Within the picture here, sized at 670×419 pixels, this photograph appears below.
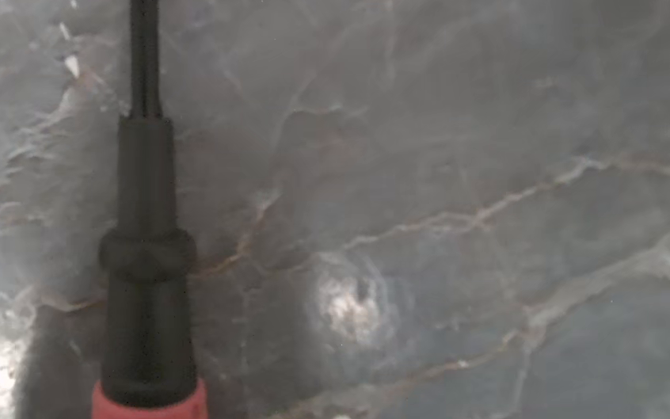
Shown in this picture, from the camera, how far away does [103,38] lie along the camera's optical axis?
0.078 m

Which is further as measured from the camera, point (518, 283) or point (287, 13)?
point (518, 283)

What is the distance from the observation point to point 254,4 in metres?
0.084

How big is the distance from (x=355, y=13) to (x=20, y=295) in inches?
2.87

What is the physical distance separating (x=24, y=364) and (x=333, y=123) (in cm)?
6.9

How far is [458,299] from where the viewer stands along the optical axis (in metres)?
0.107

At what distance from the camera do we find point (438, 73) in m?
0.096

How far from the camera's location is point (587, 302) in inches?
4.48

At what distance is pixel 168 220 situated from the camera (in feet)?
0.281

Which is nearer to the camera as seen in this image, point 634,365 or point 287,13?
point 287,13

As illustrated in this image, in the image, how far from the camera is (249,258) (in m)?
0.095

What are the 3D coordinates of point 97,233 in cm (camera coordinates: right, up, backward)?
(-4.1, -0.4, -8.5)

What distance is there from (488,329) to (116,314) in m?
0.067

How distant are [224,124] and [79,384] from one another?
53 mm

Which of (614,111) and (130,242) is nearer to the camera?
(130,242)

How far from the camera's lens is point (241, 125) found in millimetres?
88

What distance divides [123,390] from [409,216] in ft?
0.183

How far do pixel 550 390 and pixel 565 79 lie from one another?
0.053 m

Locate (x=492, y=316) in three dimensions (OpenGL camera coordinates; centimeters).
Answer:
(2.6, -1.8, -11.0)

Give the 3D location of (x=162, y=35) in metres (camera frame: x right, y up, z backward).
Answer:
(-0.028, 0.026, -0.081)

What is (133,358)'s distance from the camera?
81mm
